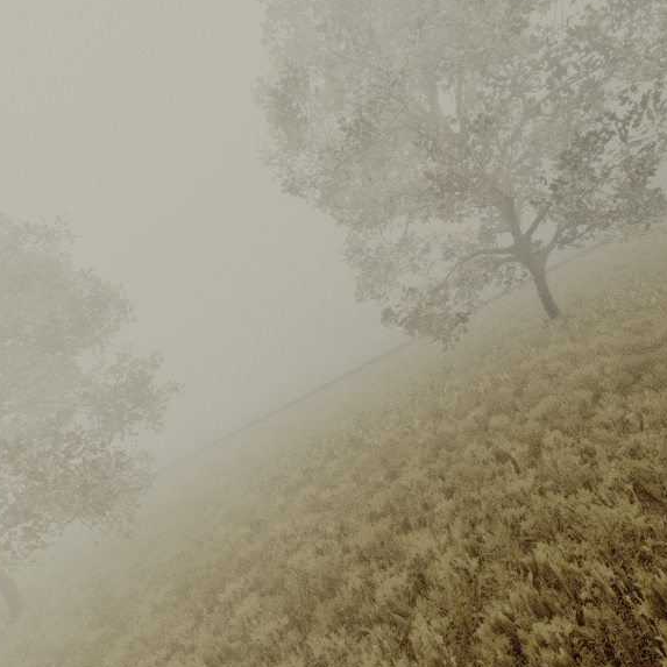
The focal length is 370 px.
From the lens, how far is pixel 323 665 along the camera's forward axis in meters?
4.94

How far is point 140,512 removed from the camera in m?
20.7

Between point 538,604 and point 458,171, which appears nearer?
point 538,604

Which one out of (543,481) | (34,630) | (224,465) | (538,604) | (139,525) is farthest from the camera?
(224,465)

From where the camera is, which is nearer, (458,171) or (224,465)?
(458,171)

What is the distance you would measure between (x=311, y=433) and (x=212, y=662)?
10.1 m

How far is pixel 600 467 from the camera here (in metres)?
5.36

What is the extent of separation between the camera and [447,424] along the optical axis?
10017mm

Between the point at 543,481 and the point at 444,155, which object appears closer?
the point at 543,481

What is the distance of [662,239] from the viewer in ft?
62.6

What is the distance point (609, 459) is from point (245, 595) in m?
6.92

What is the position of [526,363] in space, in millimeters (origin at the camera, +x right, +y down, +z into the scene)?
(5913, 909, 11256)

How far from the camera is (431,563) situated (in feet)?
16.4

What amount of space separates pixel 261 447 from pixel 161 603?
11.9m

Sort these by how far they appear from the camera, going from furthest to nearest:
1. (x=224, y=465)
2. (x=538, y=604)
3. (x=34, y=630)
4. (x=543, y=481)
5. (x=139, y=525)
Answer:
(x=224, y=465) → (x=139, y=525) → (x=34, y=630) → (x=543, y=481) → (x=538, y=604)

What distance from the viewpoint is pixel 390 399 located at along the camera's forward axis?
15.0m

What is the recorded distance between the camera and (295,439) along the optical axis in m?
17.2

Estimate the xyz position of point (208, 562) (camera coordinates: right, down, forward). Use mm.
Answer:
(-2988, 5515, 9329)

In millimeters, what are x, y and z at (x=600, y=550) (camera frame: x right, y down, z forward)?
(3043, 2459, 4270)

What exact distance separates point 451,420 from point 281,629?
6695 millimetres

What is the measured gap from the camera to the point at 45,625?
11.1 m

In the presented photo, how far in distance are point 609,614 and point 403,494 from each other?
4189 millimetres

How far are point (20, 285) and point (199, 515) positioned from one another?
32.1 feet
